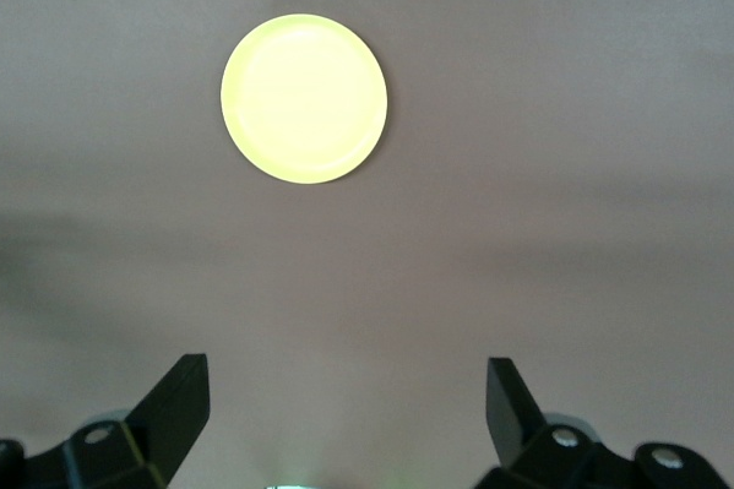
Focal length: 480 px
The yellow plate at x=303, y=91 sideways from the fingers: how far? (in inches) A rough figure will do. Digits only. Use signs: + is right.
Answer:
-3
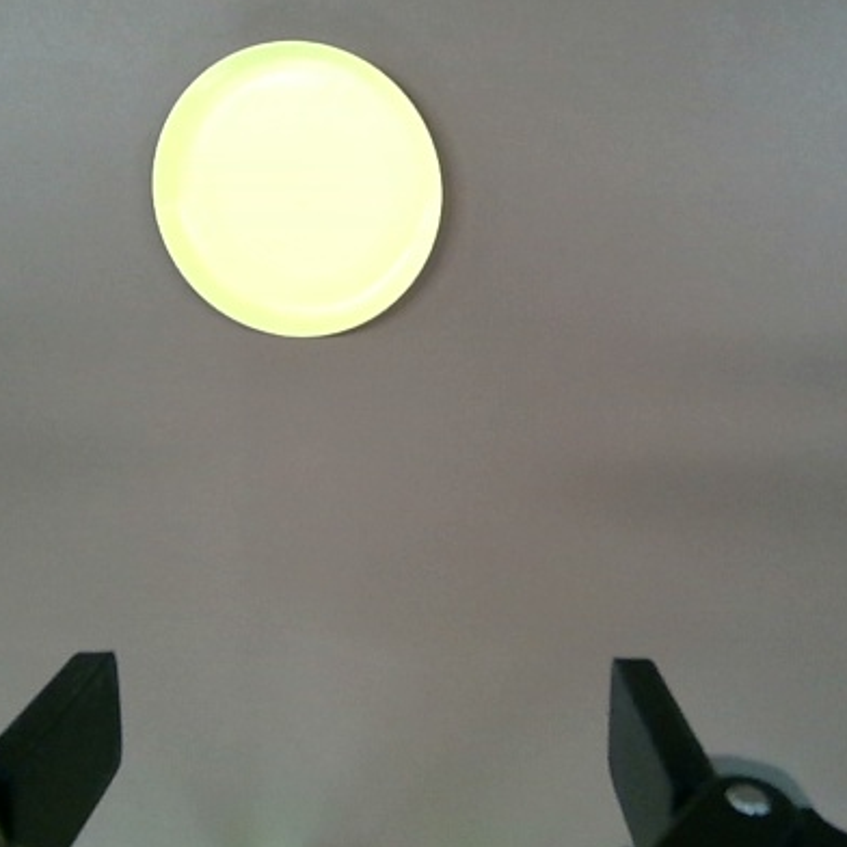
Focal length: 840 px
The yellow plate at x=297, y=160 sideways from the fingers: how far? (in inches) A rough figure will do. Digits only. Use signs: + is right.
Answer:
-3
